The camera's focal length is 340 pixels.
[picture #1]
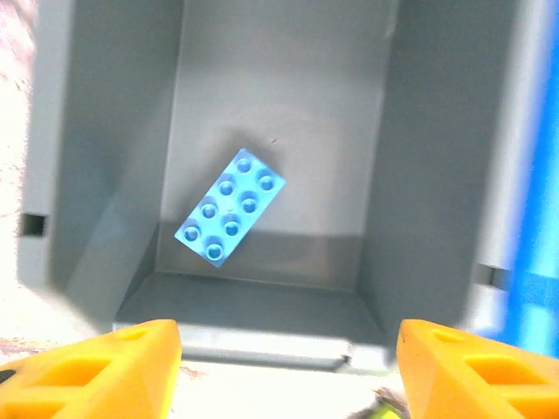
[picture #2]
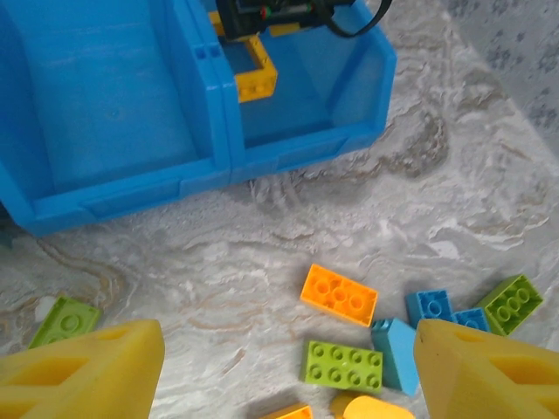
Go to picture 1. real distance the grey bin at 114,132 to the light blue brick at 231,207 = 7.5cm
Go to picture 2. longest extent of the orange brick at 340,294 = 6.4cm
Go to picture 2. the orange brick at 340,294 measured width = 3.2cm
